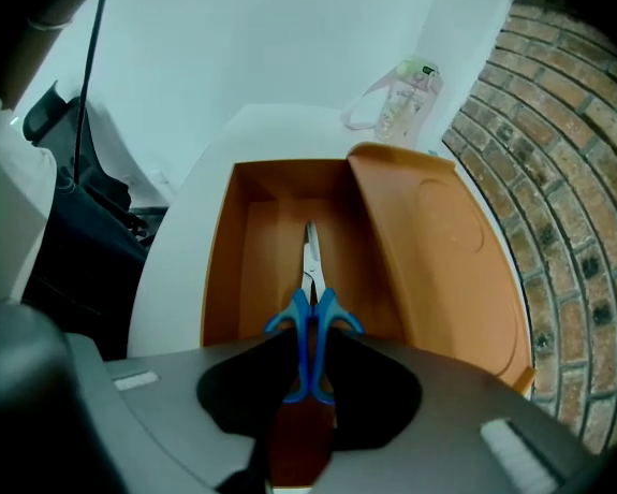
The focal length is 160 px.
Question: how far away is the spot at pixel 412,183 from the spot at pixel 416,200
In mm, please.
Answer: Straight line: 22 millimeters.

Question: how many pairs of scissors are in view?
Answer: There is one pair of scissors.

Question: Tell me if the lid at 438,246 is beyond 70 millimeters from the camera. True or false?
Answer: True

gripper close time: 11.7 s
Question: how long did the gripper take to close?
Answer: 11.7 s

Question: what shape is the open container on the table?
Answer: rectangular

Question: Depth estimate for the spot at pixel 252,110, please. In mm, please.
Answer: Close to 320 millimeters.

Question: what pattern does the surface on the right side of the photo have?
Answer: a brick pattern

